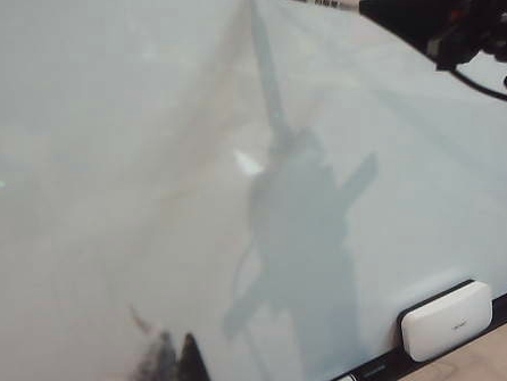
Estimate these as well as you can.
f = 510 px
Does the whiteboard at <23, 99> lie left or right of the jaws?
A. left B. right
Answer: A.
What depth does the camera see the whiteboard at <23, 99> at?
A. 0.415 m B. 0.861 m C. 0.598 m D. 0.288 m
Answer: A.
